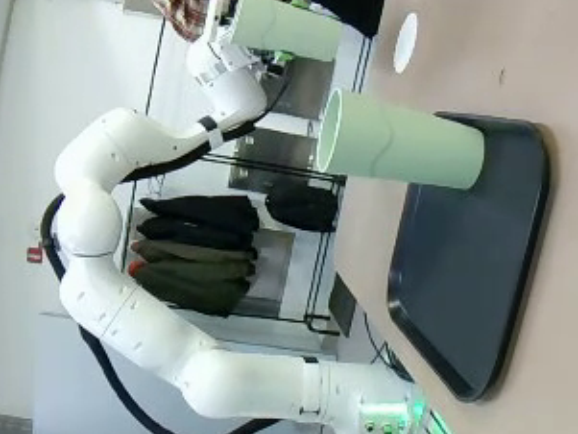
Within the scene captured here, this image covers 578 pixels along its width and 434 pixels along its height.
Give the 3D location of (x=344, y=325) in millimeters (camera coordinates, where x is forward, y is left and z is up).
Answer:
(4707, -378, -739)

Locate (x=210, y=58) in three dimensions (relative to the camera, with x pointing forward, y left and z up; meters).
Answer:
(1.208, 0.141, 0.280)

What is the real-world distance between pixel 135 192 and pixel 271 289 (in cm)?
121.6

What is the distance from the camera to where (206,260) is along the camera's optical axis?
14.567ft

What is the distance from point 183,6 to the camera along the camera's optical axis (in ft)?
7.893

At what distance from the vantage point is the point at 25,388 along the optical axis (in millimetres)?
4761

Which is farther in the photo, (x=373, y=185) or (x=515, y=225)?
(x=373, y=185)

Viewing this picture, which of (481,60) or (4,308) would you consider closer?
(481,60)

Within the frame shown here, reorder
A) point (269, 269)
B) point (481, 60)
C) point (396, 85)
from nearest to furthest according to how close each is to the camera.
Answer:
point (481, 60) < point (396, 85) < point (269, 269)

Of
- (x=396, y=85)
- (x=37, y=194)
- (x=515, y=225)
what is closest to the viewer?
(x=515, y=225)

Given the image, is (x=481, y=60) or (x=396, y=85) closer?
(x=481, y=60)

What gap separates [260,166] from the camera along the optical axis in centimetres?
466.7

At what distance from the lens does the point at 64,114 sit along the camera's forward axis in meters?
4.378

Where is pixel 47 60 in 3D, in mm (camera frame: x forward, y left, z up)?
(4300, 1578, 1040)

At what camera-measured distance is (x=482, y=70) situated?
0.737 m

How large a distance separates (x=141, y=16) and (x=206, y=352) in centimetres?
365.7

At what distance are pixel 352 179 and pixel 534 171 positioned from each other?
0.679 metres

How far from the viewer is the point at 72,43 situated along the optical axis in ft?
14.095

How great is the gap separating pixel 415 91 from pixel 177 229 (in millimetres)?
3533

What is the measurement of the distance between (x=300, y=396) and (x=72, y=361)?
11.583 feet

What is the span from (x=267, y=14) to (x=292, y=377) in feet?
1.905

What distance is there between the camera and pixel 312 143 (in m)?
4.689

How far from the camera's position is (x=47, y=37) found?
4268mm
